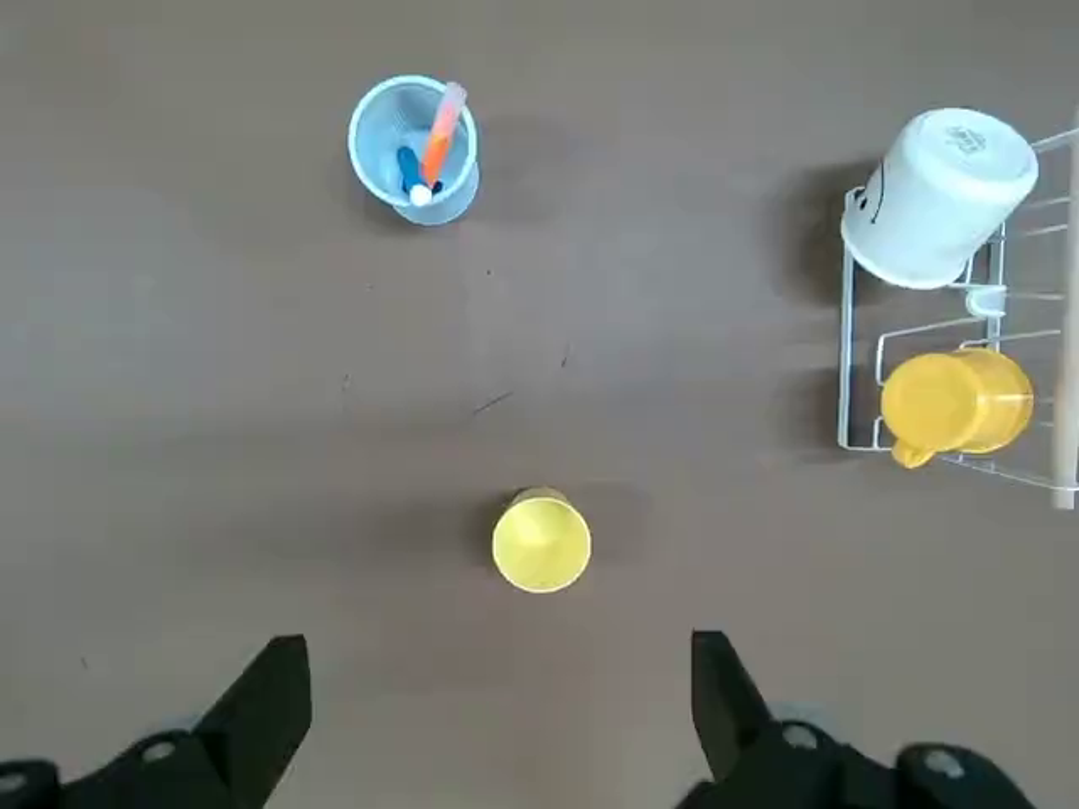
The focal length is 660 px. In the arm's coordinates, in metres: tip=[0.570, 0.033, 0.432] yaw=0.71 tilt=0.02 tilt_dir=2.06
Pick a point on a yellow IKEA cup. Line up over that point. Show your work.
Yellow IKEA cup: pixel (540, 540)
Going straight down, the gripper lands at: (531, 423)
Offset right in the picture ≈ 0.007 m
Offset up in the picture ≈ -0.089 m
Picture right, in the arm's axes = (cos(yaw), sin(yaw)) = (cos(0.71), sin(0.71)) = (0.758, 0.652)
Picture up, in the arm's axes = (-sin(yaw), cos(yaw)) = (-0.652, 0.758)
Move = offset right × picture right + offset up × picture up = 0.007 × (0.758, 0.652) + (-0.089) × (-0.652, 0.758) = (0.063, -0.063) m
Goal = tip + move = (0.570, 0.033) + (0.063, -0.063) = (0.633, -0.030) m
Distance to move = √(0.063² + (-0.063)²) = 0.089 m
Lined up before the move (within 0.02 m)? 0.089 ≥ 0.02, so no
